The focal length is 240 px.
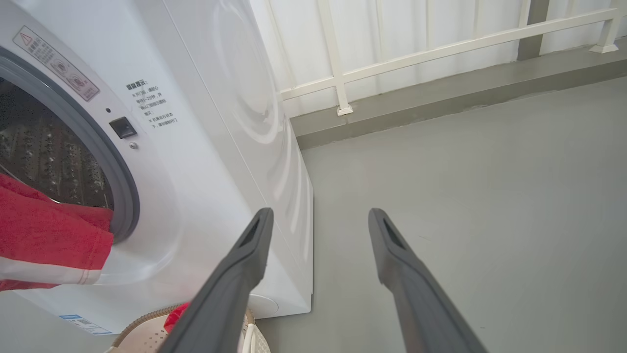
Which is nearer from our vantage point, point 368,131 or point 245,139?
point 245,139

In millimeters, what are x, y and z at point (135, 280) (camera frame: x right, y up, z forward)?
(-309, -187, 413)

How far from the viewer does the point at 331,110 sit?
110.2cm

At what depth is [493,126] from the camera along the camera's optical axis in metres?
0.802

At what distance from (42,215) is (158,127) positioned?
153 millimetres

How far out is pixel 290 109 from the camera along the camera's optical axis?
43.66 inches

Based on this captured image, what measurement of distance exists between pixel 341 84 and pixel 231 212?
0.820 m

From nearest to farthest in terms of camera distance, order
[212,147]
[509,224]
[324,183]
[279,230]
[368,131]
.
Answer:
[212,147], [279,230], [509,224], [324,183], [368,131]

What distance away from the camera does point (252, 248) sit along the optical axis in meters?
0.079

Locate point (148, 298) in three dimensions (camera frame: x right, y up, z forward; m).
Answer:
(-0.310, -0.237, 0.447)

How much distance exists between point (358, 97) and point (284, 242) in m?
0.907

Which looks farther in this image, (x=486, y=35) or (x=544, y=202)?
(x=486, y=35)

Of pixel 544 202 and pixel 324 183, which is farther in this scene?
pixel 324 183

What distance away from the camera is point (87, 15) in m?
0.191

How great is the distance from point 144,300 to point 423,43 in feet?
3.950

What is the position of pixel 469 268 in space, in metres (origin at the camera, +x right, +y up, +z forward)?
(0.307, -0.187, 0.465)

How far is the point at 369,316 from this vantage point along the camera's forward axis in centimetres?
45.0

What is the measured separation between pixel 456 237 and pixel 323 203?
36.3 cm

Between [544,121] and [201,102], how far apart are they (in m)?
0.986

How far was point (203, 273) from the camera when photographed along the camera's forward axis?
39.7 centimetres

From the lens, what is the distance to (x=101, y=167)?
0.295 meters

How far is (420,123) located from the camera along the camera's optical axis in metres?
0.954

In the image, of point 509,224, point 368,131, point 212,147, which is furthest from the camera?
point 368,131
